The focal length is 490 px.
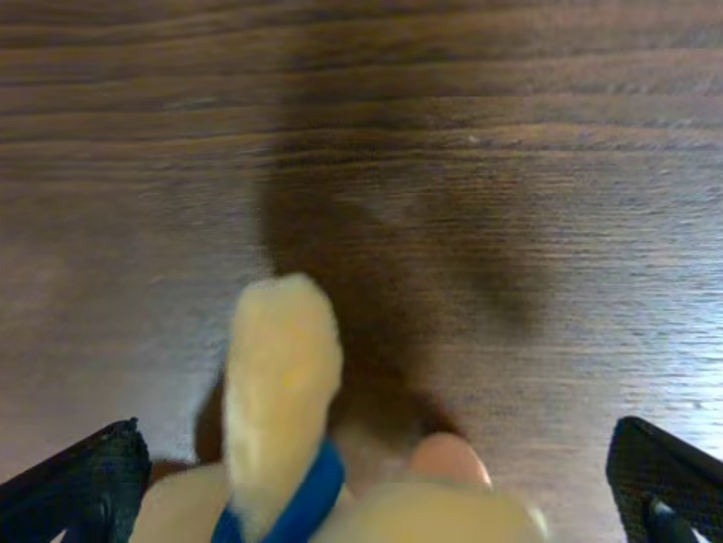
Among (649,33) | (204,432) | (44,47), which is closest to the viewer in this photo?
(649,33)

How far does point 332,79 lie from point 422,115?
0.065 ft

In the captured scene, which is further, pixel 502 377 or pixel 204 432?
pixel 204 432

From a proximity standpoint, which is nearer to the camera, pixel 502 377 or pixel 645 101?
pixel 645 101

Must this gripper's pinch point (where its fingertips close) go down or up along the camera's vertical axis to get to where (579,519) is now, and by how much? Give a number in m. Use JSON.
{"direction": "down", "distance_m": 0.037}

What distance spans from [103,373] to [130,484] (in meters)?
0.064

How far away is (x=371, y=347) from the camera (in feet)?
0.408

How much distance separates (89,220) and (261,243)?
0.045m

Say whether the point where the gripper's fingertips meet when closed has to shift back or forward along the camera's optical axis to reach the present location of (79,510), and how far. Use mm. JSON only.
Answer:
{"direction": "back", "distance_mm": 18}

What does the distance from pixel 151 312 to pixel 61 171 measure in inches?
1.62

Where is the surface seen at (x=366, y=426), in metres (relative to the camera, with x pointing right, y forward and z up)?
(0.002, 0.135, -0.043)

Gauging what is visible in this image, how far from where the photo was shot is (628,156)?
0.095 m

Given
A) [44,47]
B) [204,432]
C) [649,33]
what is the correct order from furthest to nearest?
[204,432], [44,47], [649,33]

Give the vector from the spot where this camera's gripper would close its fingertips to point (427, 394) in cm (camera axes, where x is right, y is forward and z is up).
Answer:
(1.4, 3.2, 0.2)

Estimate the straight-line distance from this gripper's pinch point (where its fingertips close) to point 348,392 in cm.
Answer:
3.7

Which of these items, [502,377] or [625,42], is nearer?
[625,42]

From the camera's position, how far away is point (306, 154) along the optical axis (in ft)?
0.352

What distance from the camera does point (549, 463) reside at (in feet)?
0.424

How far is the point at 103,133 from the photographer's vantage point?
0.115 m

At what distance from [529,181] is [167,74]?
0.080m

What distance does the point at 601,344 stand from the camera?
0.113m

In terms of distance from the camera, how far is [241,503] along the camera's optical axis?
95 mm

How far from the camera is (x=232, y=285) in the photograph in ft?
0.410

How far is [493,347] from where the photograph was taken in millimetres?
118

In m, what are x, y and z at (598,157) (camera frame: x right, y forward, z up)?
(0.048, 0.096, 0.023)

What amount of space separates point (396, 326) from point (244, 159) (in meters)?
0.053

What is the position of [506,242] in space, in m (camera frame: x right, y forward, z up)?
(0.032, 0.107, 0.006)
